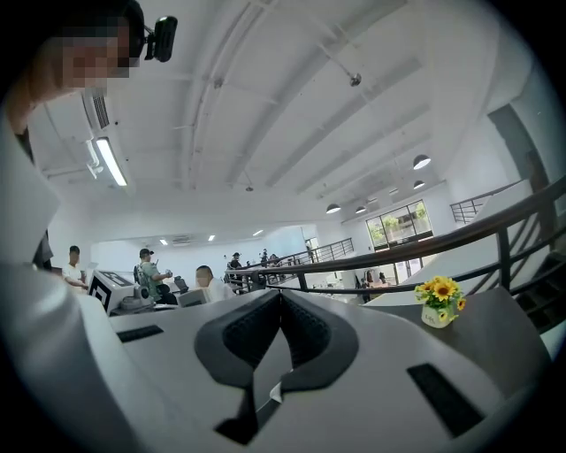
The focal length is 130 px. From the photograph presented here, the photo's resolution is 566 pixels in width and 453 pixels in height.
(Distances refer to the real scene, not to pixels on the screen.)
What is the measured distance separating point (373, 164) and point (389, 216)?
2.800 meters

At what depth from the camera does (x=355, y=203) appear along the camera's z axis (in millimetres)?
6325

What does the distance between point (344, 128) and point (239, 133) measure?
2701 millimetres

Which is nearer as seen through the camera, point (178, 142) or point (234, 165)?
point (178, 142)

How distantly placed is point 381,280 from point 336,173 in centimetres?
696.8

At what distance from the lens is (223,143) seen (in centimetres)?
263.6

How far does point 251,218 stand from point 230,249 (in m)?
2.083

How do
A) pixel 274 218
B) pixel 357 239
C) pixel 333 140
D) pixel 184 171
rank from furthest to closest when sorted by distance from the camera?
pixel 357 239, pixel 274 218, pixel 333 140, pixel 184 171

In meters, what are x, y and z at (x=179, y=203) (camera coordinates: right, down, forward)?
(-2.933, -0.607, 3.343)

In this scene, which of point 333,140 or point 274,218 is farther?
point 274,218

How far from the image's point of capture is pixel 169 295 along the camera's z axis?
143.4cm

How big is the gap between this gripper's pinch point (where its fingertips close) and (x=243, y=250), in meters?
6.056

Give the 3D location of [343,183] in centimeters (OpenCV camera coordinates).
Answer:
(281.3, -180.0, 551.5)

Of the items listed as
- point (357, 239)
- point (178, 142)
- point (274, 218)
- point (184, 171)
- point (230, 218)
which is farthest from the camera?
point (357, 239)

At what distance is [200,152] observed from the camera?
2.425 meters

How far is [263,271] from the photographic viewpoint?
5.204 feet

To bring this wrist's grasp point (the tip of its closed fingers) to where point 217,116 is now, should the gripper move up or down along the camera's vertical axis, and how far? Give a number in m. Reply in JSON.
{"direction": "up", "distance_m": 2.044}

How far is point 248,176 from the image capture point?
4.309 metres

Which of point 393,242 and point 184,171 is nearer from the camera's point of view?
point 184,171

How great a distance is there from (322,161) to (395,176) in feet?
12.784

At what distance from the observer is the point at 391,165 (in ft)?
14.188

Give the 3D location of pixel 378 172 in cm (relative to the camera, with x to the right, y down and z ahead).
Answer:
(417.3, -221.9, 477.4)

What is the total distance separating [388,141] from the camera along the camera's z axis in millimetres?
3246

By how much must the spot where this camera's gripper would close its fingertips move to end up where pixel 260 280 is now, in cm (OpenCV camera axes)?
(-24.4, 64.7, 147.5)

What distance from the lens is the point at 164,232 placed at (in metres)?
2.970

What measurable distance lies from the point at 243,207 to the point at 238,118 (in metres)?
2.875

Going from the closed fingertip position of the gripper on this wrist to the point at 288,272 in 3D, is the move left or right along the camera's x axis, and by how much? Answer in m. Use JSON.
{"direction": "right", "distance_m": 0.090}
